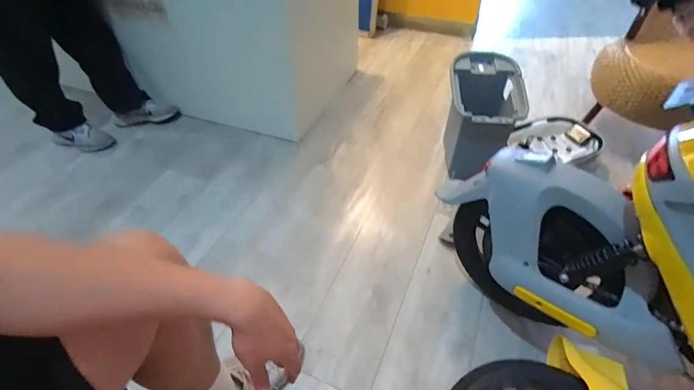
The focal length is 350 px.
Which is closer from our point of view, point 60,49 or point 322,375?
point 322,375

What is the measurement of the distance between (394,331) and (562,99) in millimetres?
1385

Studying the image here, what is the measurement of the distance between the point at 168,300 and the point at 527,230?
0.653m

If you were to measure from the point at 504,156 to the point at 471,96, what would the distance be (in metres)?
0.499

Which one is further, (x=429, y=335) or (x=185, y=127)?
(x=185, y=127)

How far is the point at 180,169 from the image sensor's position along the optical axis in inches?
49.31

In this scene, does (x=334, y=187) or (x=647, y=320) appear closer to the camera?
(x=647, y=320)

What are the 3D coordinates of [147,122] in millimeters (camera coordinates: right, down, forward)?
(-815, -296, 1417)

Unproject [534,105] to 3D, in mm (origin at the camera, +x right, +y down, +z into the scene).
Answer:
(904, -434, 1671)

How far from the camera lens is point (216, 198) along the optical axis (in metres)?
1.170

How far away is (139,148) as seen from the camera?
1266 mm

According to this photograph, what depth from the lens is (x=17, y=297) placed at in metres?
0.310

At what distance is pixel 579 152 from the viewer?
1187mm

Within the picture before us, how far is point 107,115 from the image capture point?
140.8cm

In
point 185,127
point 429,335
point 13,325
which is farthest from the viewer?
point 185,127

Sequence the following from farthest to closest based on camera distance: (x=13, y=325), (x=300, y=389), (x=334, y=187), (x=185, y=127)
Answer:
(x=185, y=127)
(x=334, y=187)
(x=300, y=389)
(x=13, y=325)

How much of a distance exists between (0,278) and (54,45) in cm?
131.2

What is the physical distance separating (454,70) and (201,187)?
0.954m

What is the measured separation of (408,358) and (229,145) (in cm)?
94.5

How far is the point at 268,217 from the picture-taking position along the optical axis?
1.110 meters

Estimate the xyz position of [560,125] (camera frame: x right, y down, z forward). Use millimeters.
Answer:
(807, -264, 1308)

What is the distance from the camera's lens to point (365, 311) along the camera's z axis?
920 millimetres

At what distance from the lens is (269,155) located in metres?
1.298
